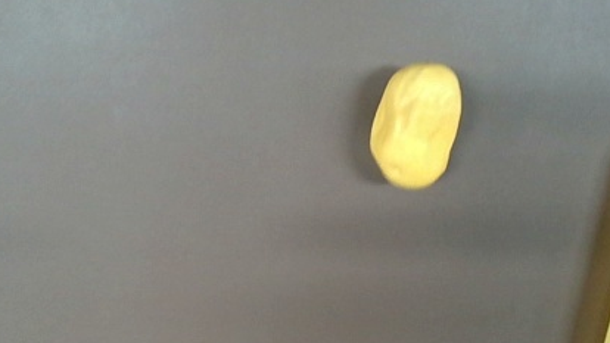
The physical width of the yellow potato comes out to 0.061 m.
The yellow potato lies at roughly 0.407 m from the camera.
The maximum extent of the yellow potato is roughly 0.090 m.
